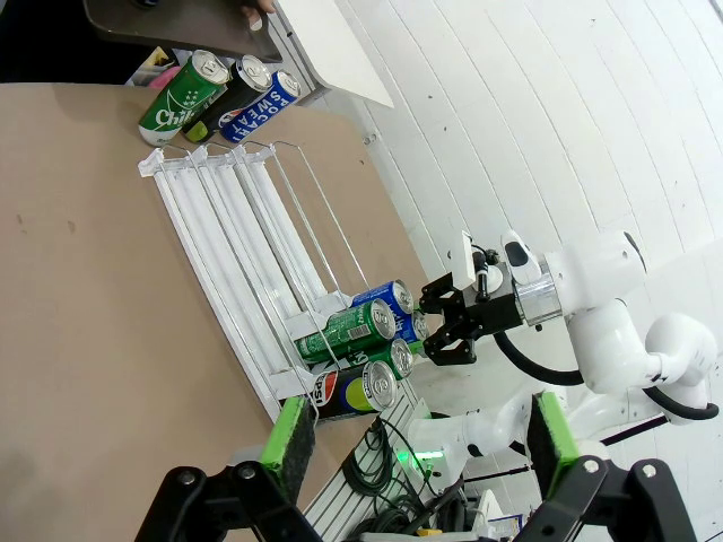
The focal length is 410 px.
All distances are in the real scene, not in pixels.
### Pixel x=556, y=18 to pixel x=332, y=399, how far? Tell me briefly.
Going straight from pixel x=556, y=18 to pixel x=332, y=399 covers 1.82 m.

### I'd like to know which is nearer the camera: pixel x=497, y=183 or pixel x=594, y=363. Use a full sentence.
Of pixel x=497, y=183 and pixel x=594, y=363, the shallower in depth is pixel x=594, y=363.

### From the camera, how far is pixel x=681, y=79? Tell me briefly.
From the lens, pixel x=681, y=79 is about 1.22 m away.

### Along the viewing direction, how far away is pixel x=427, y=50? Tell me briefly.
The range from the camera to pixel x=427, y=50 is 1.67 m.

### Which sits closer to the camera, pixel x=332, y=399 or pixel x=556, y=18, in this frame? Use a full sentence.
Comparing how far pixel x=332, y=399 and pixel x=556, y=18 are from the camera, the nearer is pixel x=332, y=399.

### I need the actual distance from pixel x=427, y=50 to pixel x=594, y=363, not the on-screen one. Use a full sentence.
The direct distance between pixel x=427, y=50 and pixel x=594, y=363 works out to 1.67 m.

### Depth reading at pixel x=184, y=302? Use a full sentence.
In this image, the depth of pixel x=184, y=302 is roughly 0.43 m.

